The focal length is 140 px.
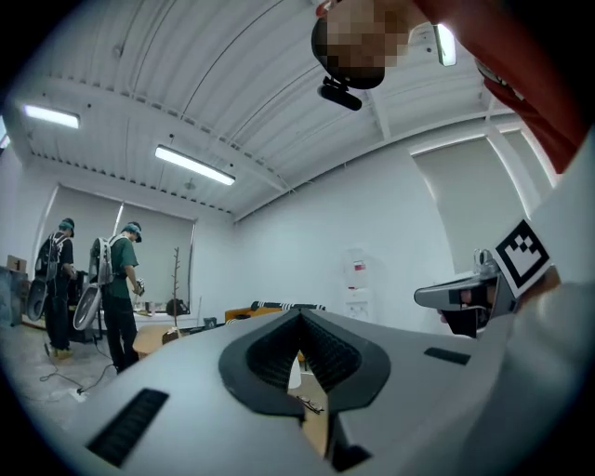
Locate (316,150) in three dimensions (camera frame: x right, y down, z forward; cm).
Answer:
(29.9, -142.3, 202.9)

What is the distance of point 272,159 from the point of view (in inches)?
83.82

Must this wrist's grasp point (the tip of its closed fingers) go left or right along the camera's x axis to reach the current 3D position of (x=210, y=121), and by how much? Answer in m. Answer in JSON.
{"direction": "left", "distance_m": 1.082}

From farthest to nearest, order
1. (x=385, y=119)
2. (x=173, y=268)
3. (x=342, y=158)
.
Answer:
(x=173, y=268), (x=342, y=158), (x=385, y=119)

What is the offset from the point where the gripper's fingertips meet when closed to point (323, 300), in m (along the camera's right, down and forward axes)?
(0.366, 0.839, 1.795)

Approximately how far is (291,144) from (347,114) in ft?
2.924

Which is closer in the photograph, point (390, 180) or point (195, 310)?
point (390, 180)

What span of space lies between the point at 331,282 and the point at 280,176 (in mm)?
2063

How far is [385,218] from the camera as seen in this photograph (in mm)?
1596

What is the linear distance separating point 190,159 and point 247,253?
2.161 metres

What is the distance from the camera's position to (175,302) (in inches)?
82.81

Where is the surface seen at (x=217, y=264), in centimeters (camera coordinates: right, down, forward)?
(-193.3, 61.9, 307.4)

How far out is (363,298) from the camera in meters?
1.342

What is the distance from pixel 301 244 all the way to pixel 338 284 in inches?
33.48

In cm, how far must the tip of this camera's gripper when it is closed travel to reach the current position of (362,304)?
154.7

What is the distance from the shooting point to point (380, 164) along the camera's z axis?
5.524 ft

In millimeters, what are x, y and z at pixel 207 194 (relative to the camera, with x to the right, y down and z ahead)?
(-1959, -958, 2687)

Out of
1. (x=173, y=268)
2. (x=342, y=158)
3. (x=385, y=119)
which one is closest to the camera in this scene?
(x=385, y=119)

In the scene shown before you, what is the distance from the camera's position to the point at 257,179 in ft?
8.351

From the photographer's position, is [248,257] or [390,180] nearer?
[390,180]

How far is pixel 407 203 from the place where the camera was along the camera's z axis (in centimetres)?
144.8

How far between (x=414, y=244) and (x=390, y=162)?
114.9 cm

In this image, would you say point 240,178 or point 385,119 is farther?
point 240,178

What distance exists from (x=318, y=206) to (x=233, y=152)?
1.531 m

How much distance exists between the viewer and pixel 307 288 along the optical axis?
2090mm

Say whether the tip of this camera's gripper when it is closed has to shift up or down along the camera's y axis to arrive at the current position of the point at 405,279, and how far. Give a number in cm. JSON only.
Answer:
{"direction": "down", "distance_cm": 42.0}

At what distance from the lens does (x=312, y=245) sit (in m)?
2.143
